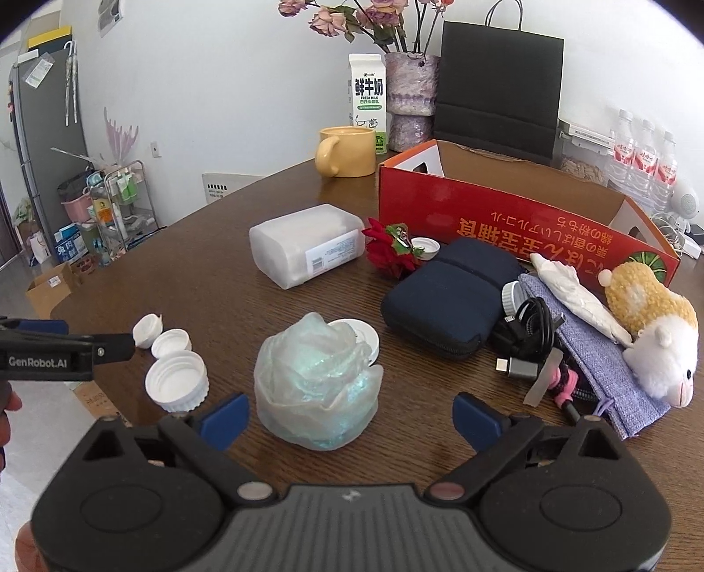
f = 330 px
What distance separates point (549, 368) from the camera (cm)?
about 16.6 cm
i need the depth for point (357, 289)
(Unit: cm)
about 26.4 cm
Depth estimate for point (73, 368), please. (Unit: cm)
about 12.6 cm
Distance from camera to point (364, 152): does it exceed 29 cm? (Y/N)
Y
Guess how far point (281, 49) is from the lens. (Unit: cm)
about 71.9 cm
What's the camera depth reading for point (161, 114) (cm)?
about 109.1 cm
